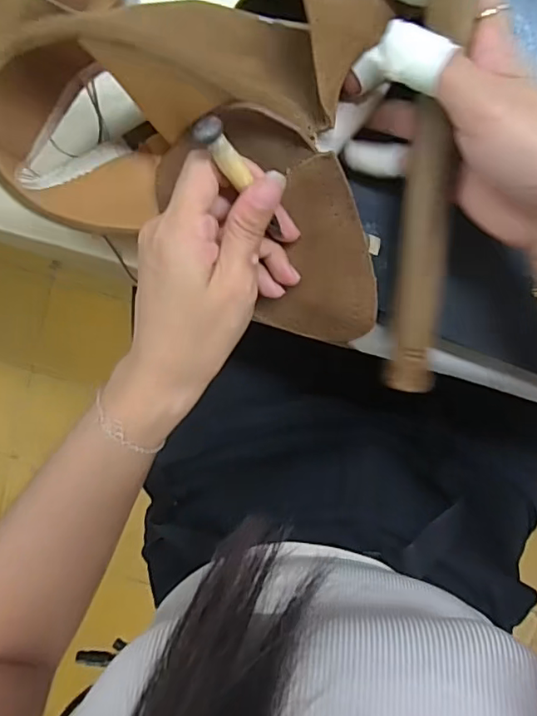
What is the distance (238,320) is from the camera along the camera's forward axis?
26.4 cm

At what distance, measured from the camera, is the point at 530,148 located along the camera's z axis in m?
0.204

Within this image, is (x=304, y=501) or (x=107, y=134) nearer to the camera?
(x=107, y=134)

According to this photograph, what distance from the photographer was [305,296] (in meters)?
0.322

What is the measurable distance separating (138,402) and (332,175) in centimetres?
15.4

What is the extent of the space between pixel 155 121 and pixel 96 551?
0.248 metres

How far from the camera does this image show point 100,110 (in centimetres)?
32.8

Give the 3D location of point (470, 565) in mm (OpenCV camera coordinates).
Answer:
(148, 150, 391)

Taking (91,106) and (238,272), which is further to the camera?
(91,106)

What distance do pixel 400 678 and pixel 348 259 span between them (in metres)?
0.202

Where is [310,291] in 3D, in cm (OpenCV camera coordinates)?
(2.6, -4.1, 31.9)

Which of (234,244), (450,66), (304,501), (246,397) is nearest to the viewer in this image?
(450,66)

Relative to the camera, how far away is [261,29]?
0.274m

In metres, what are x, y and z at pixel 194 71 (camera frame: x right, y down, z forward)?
(-0.034, -0.132, 0.241)

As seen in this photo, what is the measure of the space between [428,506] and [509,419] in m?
0.136

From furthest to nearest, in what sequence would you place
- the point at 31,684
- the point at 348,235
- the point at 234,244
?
the point at 31,684, the point at 348,235, the point at 234,244

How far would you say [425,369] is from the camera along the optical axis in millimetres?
310

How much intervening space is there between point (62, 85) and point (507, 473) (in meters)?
0.449

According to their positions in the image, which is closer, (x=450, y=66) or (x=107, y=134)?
(x=450, y=66)

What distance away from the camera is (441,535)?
38.4 cm

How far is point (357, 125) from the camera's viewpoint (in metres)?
0.275

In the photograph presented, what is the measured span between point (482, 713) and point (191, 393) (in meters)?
0.183

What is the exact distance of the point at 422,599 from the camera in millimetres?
334
